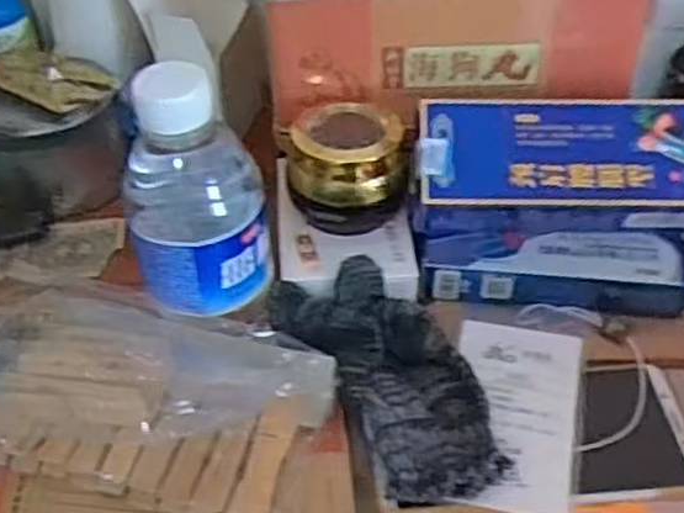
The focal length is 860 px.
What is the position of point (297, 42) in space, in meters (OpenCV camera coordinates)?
(-0.024, -0.115, 0.461)

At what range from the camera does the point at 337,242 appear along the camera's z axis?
46.6cm

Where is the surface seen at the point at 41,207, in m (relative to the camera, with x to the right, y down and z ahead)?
(-0.180, -0.029, 0.510)

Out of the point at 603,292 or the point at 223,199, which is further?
the point at 603,292

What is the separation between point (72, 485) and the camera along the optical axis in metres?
0.368

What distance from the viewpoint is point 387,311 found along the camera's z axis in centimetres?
44.5

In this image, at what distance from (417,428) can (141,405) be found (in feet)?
0.403

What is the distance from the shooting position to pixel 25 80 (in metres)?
0.502

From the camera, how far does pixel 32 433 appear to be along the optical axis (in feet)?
1.214

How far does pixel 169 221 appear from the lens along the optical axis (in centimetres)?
37.9

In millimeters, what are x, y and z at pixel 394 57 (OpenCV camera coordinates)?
(29, -109, 470)

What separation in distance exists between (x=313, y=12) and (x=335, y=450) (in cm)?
22.7

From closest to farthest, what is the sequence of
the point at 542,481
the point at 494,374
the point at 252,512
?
1. the point at 252,512
2. the point at 542,481
3. the point at 494,374

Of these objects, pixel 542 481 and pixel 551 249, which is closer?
pixel 542 481

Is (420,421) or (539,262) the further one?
(539,262)

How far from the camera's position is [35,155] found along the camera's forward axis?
1.636 ft

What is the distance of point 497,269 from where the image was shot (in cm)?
45.4

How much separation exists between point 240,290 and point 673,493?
0.710ft

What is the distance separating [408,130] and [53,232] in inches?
8.64

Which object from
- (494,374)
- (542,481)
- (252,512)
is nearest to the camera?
(252,512)

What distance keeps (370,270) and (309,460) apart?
113 mm

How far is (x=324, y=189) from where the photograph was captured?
45.4cm

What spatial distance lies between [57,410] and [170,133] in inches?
5.08
